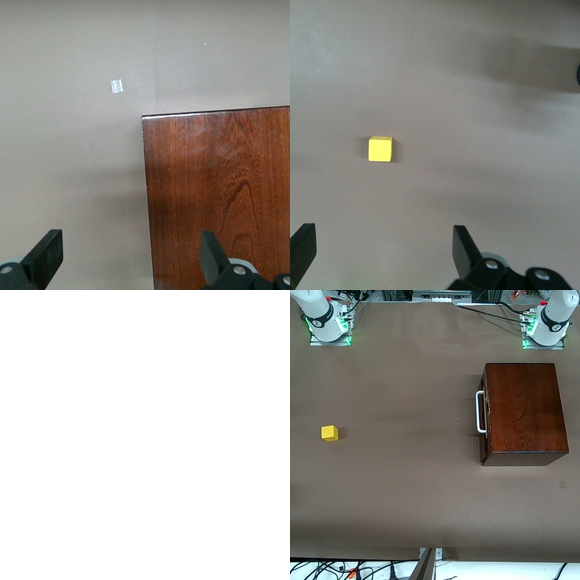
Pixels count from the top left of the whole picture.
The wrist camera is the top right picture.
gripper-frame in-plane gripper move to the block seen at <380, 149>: Left by 1.3 inches, up by 0.4 inches.
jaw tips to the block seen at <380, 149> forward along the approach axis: 14.3 inches.
